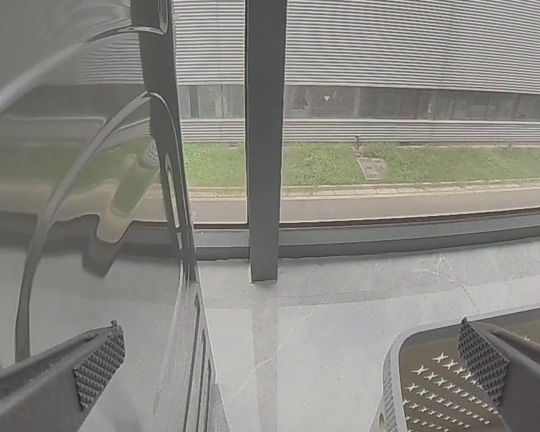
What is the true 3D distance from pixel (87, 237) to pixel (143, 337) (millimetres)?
117 mm
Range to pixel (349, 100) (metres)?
0.79 m
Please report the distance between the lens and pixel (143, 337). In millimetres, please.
259 mm
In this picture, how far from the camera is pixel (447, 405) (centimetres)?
47 cm
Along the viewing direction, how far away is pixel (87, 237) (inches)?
7 in
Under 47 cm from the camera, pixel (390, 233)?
no
